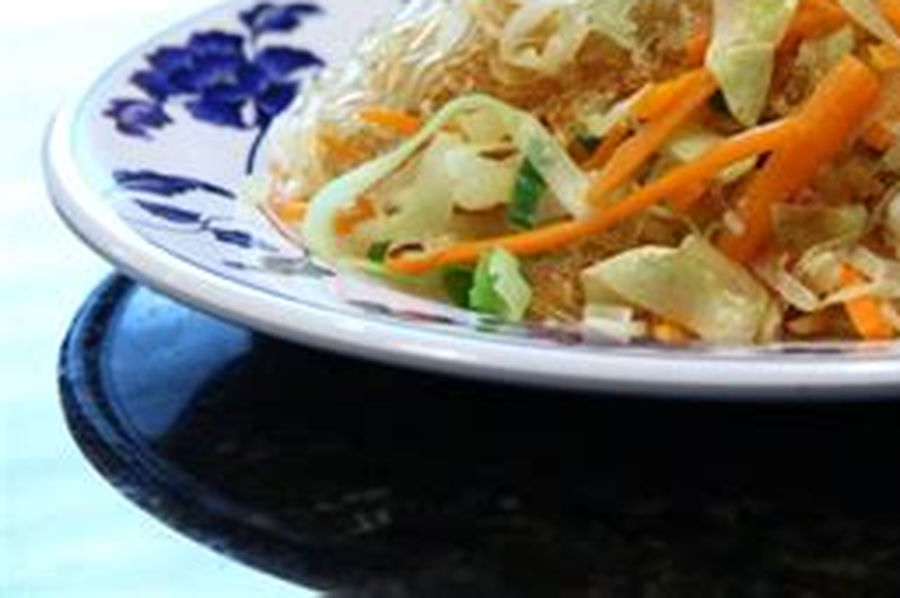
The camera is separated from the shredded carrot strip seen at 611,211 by 62.0 centimetres.
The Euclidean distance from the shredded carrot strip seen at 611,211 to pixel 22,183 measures 15.7 centimetres.
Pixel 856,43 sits 63.8 centimetres from the camera.
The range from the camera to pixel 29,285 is 67.0 centimetres.
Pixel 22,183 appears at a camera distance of 72.2 centimetres.
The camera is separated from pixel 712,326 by 60.2 centimetres.
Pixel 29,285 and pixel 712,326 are 14.1 centimetres apart.
